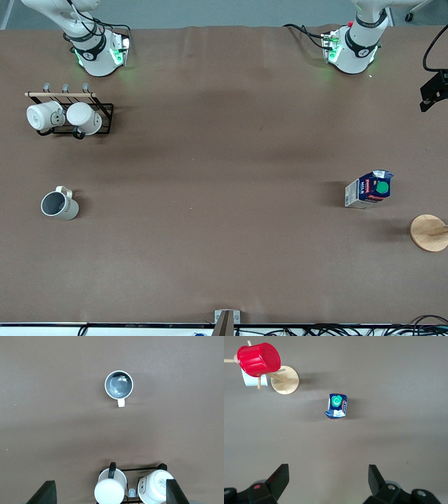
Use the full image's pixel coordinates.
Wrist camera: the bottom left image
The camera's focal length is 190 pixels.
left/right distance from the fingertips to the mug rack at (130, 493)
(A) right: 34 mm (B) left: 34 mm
A
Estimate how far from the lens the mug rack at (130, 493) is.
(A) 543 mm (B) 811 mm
A
